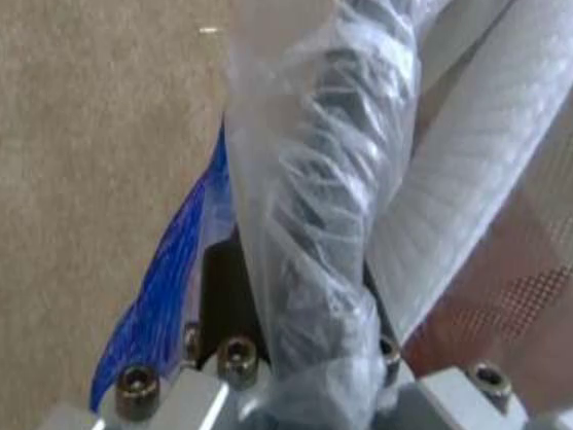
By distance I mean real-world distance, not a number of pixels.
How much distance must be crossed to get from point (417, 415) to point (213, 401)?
37 millimetres

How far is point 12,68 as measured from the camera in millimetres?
502

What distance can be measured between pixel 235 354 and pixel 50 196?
42.6cm

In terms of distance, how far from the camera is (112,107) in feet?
1.779

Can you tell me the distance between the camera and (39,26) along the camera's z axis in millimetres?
539

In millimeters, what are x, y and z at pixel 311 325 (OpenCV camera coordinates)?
(5, 17, 106)

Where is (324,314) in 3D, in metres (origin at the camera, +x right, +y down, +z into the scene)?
(0.008, 0.016, 0.106)

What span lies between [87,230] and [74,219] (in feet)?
0.051

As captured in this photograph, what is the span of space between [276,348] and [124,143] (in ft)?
1.518

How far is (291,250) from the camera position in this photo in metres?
0.106

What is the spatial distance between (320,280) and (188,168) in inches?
18.05

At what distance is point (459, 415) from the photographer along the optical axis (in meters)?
0.086

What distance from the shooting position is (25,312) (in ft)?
1.357

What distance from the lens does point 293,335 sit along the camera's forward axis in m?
0.106

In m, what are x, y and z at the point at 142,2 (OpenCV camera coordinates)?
(-0.183, -0.202, 0.626)

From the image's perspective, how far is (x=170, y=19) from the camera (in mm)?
638

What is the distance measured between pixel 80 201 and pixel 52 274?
66mm

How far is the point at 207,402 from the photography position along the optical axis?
0.087m
